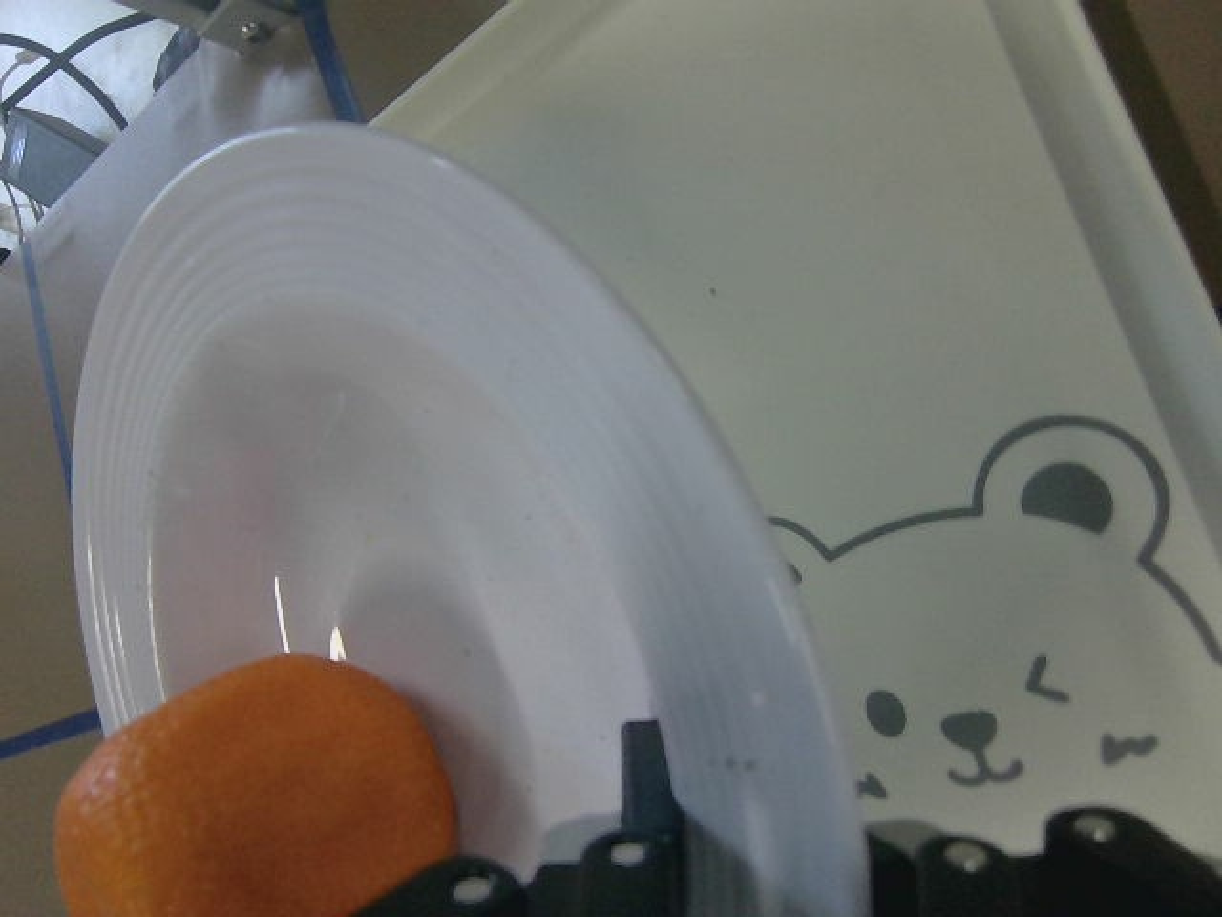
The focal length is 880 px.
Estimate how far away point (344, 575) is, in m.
0.192
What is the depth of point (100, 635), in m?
0.205
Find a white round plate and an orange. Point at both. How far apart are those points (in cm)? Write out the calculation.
White round plate: at (384, 438), depth ≈ 16.5 cm
Orange: at (277, 791), depth ≈ 15.9 cm
Offset in the image plane ≈ 6.6 cm
Depth offset = 16.5 - 15.9 = 0.6 cm
Straight-line distance = √(offset in the image plane² + depth offset²) = √(6.6² + 0.6²) = 6.6 cm
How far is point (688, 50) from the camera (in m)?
0.226
